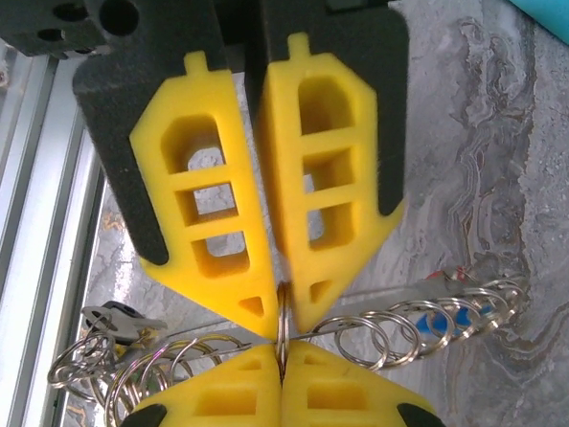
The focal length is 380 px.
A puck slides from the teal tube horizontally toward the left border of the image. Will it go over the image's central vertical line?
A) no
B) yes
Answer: B)
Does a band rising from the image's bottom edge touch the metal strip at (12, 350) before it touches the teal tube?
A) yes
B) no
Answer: A)
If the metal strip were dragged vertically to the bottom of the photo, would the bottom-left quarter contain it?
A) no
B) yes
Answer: B)
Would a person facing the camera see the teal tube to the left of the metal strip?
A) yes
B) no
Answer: A)
